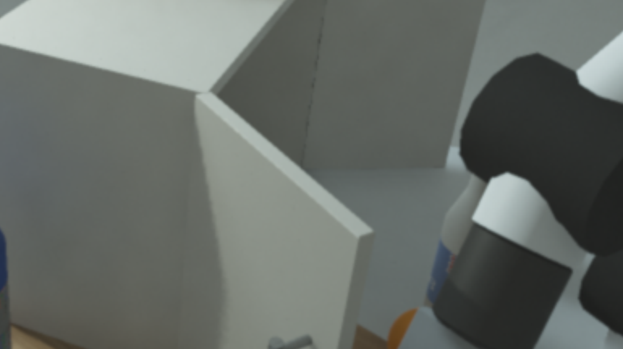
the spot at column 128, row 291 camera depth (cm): 84.5
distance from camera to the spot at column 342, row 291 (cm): 60.8
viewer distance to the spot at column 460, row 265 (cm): 63.2
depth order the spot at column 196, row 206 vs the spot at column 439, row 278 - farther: spot at column 439, row 278
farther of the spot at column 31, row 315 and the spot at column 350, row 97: spot at column 350, row 97
